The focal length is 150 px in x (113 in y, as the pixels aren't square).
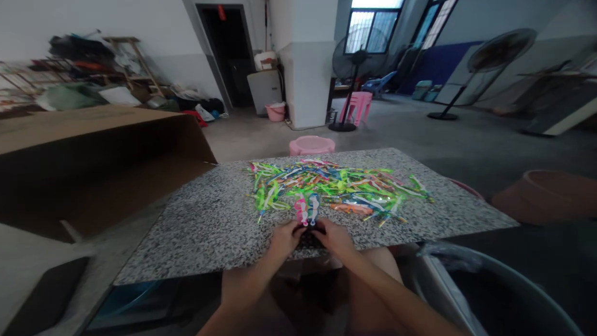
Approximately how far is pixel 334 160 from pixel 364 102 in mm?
2066

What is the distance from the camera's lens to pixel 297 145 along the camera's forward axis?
1114 mm

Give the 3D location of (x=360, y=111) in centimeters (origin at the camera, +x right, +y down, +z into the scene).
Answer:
(93.8, -113.8, 237.2)

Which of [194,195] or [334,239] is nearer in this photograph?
[334,239]

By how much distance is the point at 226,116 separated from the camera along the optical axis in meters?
3.254

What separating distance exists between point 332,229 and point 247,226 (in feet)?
0.887

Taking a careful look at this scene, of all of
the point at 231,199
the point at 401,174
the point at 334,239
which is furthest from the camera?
the point at 401,174

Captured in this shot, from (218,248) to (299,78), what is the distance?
2.321 meters

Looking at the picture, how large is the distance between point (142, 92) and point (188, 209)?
8.375 ft

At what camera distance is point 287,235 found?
0.364m

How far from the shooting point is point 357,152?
0.877m

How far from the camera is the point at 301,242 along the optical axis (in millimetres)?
426

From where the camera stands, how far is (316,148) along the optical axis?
1.097 meters

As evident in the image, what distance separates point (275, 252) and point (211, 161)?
64.9cm

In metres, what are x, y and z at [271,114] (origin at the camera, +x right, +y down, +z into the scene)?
(-0.471, -1.255, 2.697)

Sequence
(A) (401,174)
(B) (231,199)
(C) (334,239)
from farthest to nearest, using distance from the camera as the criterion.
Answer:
(A) (401,174), (B) (231,199), (C) (334,239)

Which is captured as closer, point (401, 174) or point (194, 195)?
point (194, 195)

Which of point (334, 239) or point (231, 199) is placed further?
point (231, 199)

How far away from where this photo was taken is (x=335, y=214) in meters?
0.507

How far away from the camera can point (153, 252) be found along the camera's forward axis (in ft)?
1.328

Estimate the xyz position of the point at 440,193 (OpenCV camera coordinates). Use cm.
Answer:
(54.3, 13.0, 59.2)

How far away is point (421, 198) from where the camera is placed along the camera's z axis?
56.6 cm

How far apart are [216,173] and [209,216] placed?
0.296 metres
